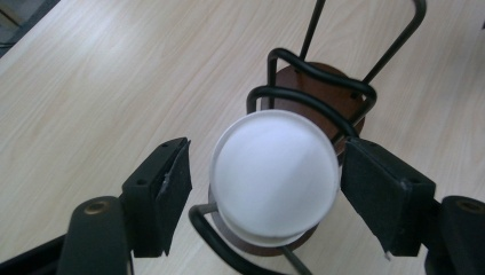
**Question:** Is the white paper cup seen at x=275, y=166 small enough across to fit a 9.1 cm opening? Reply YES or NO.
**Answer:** YES

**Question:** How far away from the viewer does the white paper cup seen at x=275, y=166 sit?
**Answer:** About 8.7 cm

